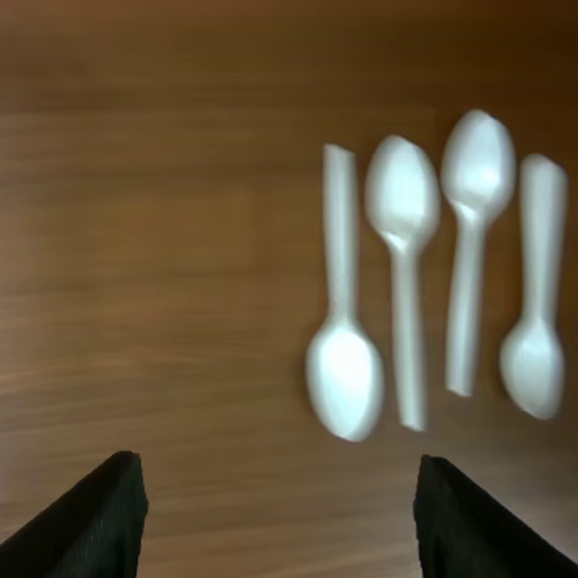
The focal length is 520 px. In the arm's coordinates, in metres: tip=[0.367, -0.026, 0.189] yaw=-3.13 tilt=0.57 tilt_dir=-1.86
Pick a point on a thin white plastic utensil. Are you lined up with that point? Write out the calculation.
Thin white plastic utensil: pixel (402, 177)
Spot straight below the gripper: (212, 389)
Error right in the picture ≈ 0.107 m
Error up in the picture ≈ 0.124 m
Picture right, in the arm's axes = (cos(yaw), sin(yaw)) = (cos(-3.13), sin(-3.13)) = (-1.000, -0.012)
Picture up, in the arm's axes = (-sin(yaw), cos(yaw)) = (0.012, -1.000)
Move = error right · picture right + error up · picture up = 0.107 · (-1.000, -0.012) + 0.124 · (0.012, -1.000) = (-0.106, -0.125) m
Target = tip + move = (0.367, -0.026) + (-0.106, -0.125) = (0.261, -0.151) m
Distance to move = √((-0.106)² + (-0.125)²) = 0.164 m
Lined up (within 0.02 m)? 0.164 ≥ 0.02, so no
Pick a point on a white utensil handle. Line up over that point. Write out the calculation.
White utensil handle: pixel (545, 182)
Spot straight below the gripper: (212, 389)
Error right in the picture ≈ 0.207 m
Error up in the picture ≈ 0.129 m
Picture right, in the arm's axes = (cos(yaw), sin(yaw)) = (cos(-3.13), sin(-3.13)) = (-1.000, -0.012)
Picture up, in the arm's axes = (-sin(yaw), cos(yaw)) = (0.012, -1.000)
Move = error right · picture right + error up · picture up = 0.207 · (-1.000, -0.012) + 0.129 · (0.012, -1.000) = (-0.205, -0.131) m
Target = tip + move = (0.367, -0.026) + (-0.205, -0.131) = (0.162, -0.157) m
Distance to move = √((-0.205)² + (-0.131)²) = 0.243 m
Already lined up (within 0.02 m)? 0.243 ≥ 0.02, so no
